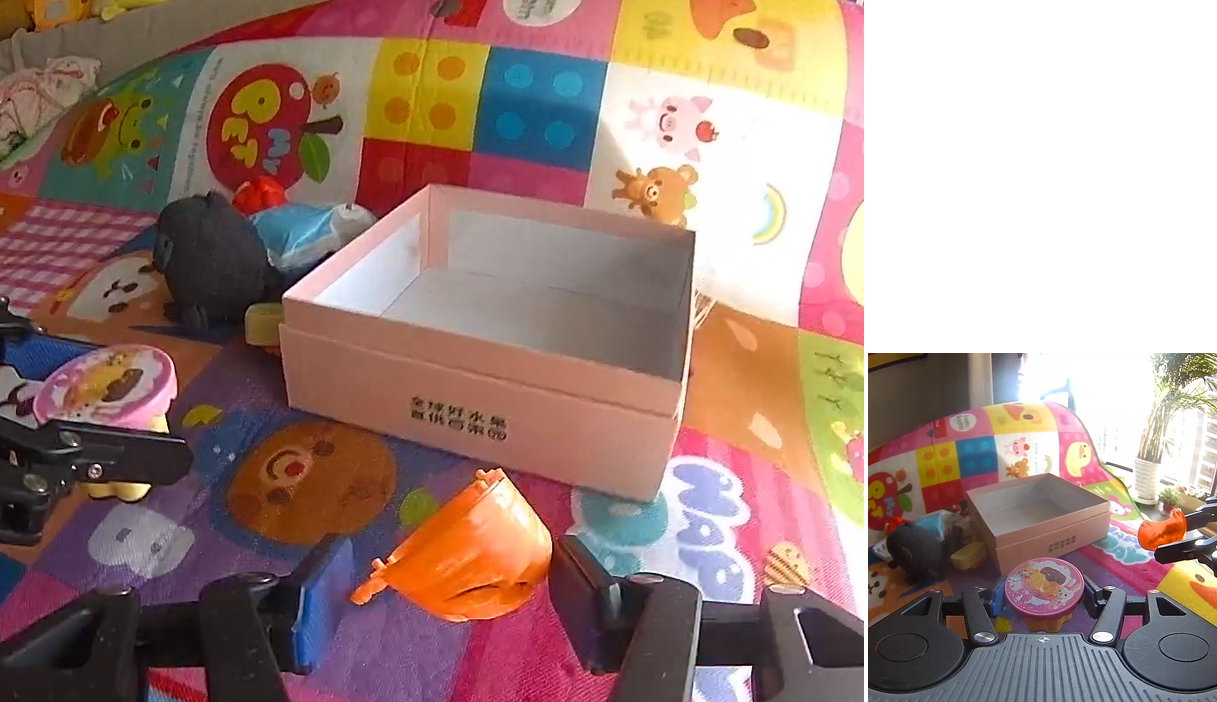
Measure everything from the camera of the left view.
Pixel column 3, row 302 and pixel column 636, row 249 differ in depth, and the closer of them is pixel column 3, row 302.
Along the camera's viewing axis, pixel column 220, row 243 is 40 centimetres out.
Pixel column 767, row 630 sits 7 centimetres from the camera.
